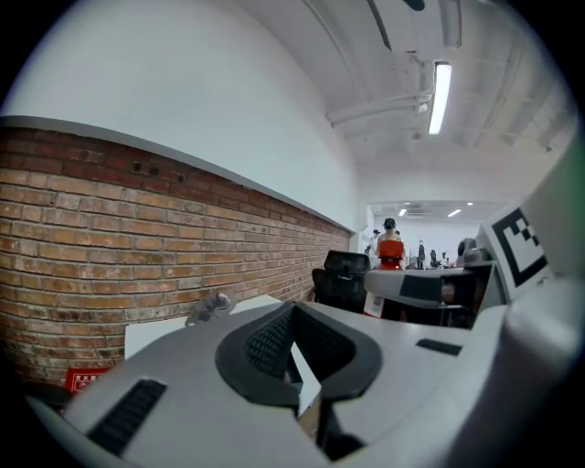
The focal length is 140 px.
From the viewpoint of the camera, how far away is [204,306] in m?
0.515

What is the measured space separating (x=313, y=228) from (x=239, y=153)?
110.5 centimetres

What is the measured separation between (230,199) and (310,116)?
1208 mm

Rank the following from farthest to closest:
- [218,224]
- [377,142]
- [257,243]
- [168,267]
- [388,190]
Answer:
[388,190]
[377,142]
[257,243]
[218,224]
[168,267]

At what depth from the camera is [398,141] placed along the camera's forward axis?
2105 mm

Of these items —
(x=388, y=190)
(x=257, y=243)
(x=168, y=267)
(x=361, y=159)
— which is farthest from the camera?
(x=361, y=159)

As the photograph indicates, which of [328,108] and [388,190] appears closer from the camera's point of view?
[328,108]

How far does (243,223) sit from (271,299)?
521 millimetres

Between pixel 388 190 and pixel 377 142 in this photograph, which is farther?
pixel 388 190

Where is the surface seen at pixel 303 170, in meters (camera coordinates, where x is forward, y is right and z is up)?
(1.035, 0.084, 0.506)

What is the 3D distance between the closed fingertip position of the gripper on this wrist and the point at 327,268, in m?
0.974

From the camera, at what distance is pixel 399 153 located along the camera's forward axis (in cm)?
245.6

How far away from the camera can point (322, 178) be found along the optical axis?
1333 mm

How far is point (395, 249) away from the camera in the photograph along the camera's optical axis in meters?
0.137

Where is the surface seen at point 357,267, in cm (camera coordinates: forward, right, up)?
(89.1, 45.4, -23.1)

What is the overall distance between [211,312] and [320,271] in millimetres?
782

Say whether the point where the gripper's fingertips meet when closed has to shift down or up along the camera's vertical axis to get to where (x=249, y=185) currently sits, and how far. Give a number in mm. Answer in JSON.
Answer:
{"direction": "up", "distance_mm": 319}

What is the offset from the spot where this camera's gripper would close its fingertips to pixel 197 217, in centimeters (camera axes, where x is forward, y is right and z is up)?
(45.7, -44.7, 13.3)

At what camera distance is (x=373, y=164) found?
2.809m

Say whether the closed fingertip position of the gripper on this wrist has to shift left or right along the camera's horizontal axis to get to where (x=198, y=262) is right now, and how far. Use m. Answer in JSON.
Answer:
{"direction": "left", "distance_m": 0.449}

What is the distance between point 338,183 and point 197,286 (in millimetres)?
1883

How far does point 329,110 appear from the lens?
5.135 feet

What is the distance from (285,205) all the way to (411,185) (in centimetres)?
302.0

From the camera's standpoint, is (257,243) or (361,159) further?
(361,159)

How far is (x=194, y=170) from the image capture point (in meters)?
0.532

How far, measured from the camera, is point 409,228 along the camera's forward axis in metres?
5.162

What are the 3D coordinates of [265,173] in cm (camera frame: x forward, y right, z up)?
(71.8, -14.8, 33.7)
